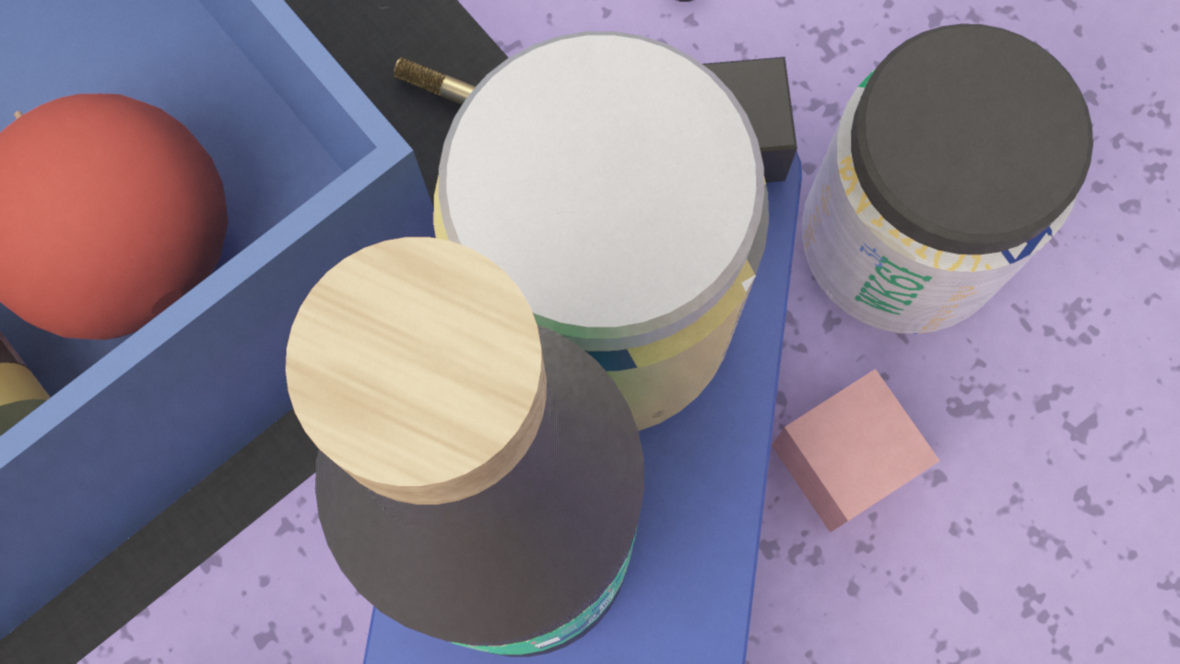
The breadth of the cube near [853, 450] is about 0.04 metres.
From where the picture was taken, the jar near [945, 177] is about 0.39 metres away.
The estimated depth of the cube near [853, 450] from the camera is 0.44 metres.
